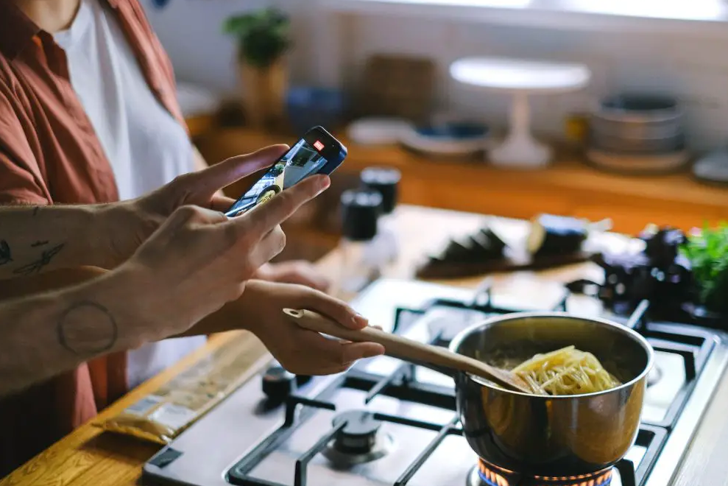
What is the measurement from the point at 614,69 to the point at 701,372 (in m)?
1.75

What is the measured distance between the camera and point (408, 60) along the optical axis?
315cm

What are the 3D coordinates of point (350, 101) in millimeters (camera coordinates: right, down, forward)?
(-46, -492, 3298)

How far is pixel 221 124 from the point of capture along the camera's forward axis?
11.2 feet

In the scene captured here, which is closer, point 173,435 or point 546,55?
point 173,435

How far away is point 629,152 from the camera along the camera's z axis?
2668mm

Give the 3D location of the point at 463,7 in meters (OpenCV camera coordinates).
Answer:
(0.31, -0.73, 2.93)

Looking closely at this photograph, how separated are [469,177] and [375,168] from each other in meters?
0.32

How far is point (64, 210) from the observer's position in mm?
1088

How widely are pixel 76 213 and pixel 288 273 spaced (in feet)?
1.57

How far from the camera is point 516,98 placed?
2.77 meters

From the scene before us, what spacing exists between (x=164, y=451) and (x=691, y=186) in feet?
6.13

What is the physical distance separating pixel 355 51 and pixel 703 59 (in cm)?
114

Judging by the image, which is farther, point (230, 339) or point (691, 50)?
point (691, 50)

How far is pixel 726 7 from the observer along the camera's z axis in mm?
2721

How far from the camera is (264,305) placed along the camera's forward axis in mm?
1127

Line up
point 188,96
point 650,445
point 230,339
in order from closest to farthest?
point 650,445 < point 230,339 < point 188,96

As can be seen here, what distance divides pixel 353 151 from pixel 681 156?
0.97 metres

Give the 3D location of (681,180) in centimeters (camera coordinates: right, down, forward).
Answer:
(88, -17, 263)

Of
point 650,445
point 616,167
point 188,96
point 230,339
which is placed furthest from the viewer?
point 188,96

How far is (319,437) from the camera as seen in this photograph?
1.17m

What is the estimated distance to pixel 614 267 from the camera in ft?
4.91

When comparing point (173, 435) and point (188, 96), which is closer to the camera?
point (173, 435)
